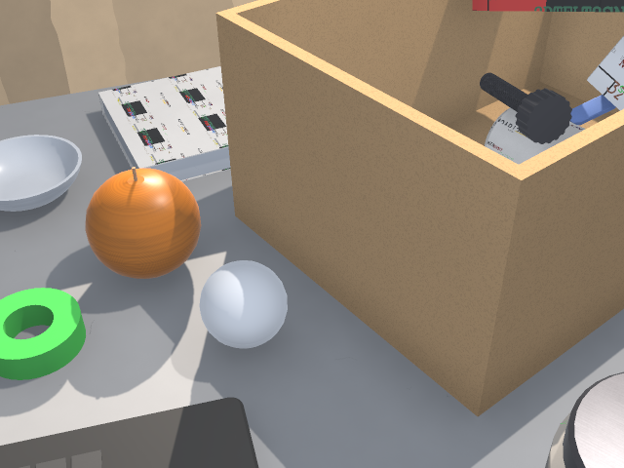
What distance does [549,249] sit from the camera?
1.342 feet

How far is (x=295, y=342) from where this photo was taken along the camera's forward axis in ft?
1.672

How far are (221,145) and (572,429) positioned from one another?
17.12 inches

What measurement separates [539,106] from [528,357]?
0.640 ft

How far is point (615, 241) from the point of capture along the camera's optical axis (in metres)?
0.462

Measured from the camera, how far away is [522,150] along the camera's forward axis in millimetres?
598

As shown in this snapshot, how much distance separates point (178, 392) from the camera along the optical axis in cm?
47.8

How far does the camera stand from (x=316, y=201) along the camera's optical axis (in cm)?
51.0

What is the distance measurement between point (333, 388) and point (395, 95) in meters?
0.287

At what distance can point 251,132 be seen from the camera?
21.41 inches

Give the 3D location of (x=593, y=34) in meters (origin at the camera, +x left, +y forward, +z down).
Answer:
(-0.263, 0.721, -0.187)

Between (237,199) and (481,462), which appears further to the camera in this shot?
(237,199)

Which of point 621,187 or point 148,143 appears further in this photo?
point 148,143

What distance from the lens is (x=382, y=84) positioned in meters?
0.642

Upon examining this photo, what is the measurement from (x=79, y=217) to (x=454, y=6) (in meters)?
0.359

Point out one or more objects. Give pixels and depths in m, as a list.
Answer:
- bowl (36, 171): 0.669 m

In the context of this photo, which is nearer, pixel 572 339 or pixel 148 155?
pixel 572 339

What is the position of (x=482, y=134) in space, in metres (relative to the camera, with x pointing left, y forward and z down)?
(-0.157, 0.711, -0.092)
